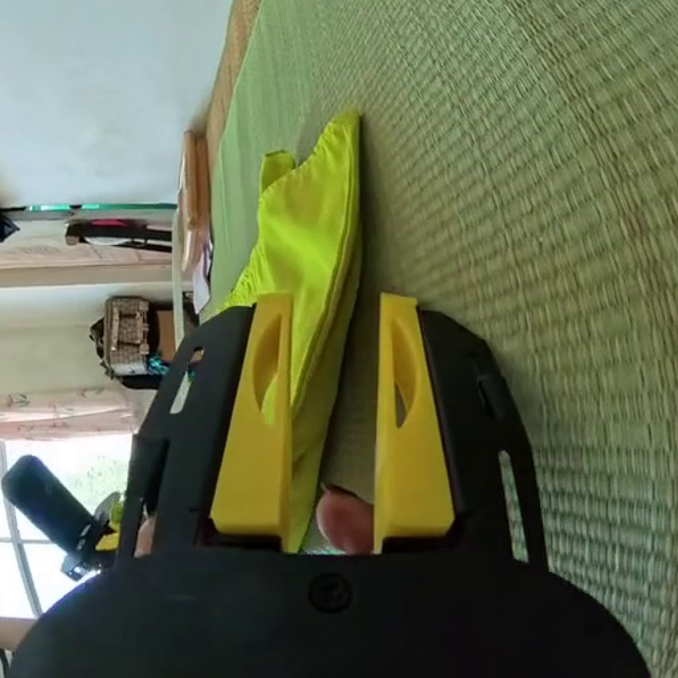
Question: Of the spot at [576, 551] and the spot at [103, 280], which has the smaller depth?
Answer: The spot at [576, 551]

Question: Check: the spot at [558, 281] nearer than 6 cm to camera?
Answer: No

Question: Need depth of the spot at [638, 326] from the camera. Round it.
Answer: 9 cm

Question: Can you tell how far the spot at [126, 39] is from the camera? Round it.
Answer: 69 cm

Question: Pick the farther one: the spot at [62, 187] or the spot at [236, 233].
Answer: The spot at [62, 187]

